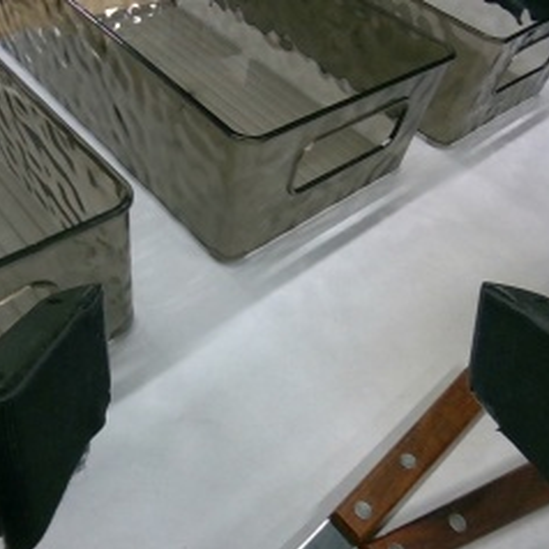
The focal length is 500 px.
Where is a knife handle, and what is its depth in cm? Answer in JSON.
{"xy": [402, 467], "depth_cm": 18.8}
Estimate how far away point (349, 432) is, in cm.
20.5
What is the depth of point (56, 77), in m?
0.30
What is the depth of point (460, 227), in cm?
29.3
